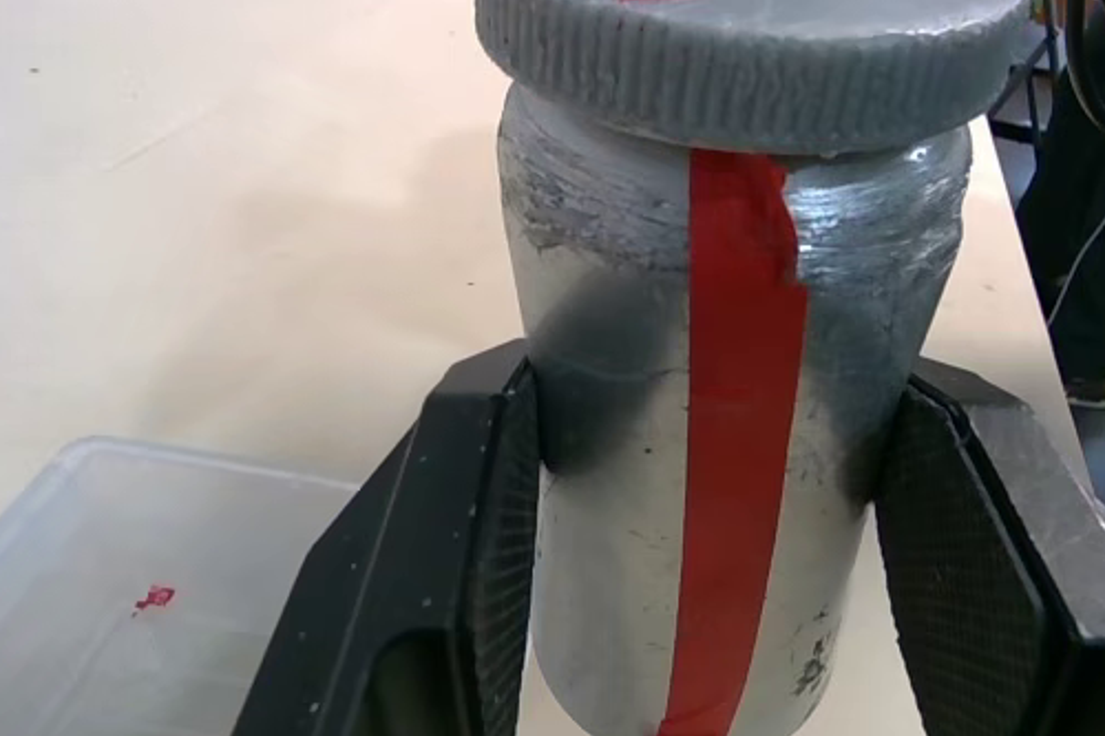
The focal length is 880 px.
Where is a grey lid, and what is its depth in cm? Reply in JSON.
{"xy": [851, 27], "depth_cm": 6.1}
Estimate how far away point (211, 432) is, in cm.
23.0
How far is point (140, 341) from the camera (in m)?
0.261
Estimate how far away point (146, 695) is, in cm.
17.1
